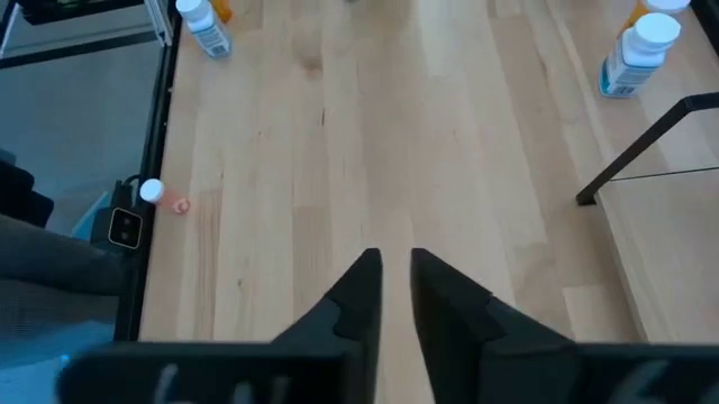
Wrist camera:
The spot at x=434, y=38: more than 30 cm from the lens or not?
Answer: Yep
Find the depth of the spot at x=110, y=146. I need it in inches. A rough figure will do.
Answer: About 55 in
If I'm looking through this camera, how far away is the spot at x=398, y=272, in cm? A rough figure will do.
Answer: About 40 cm
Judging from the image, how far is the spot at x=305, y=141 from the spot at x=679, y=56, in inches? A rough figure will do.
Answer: About 19 in
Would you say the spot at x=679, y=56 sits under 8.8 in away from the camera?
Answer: Nope
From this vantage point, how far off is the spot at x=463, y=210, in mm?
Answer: About 412 mm
